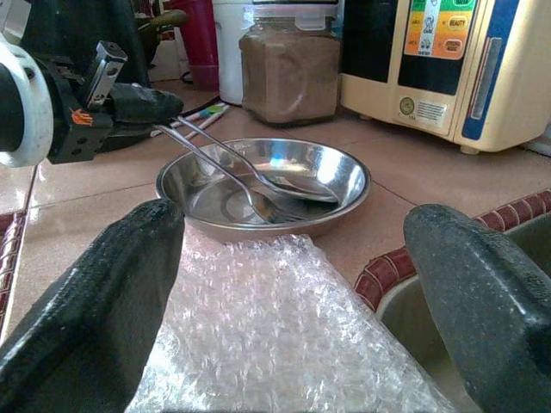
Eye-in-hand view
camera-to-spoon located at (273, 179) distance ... 302mm
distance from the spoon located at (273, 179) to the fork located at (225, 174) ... 43mm
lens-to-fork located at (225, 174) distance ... 287mm
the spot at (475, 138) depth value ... 324mm
